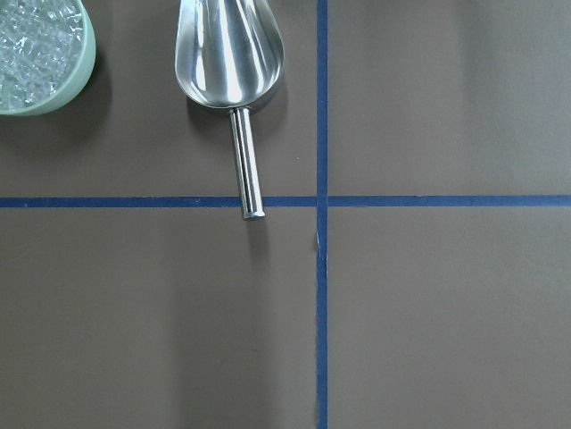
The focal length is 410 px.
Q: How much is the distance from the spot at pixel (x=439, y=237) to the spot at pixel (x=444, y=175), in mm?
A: approximately 58 millimetres
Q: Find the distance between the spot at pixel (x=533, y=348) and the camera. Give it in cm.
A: approximately 37.2 centimetres
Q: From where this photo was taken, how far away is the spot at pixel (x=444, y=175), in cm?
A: approximately 38.4 centimetres
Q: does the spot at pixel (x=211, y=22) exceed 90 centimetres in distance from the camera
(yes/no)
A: no
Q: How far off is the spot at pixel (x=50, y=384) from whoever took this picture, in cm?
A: approximately 39.3 centimetres
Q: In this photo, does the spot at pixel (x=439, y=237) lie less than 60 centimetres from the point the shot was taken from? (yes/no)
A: yes
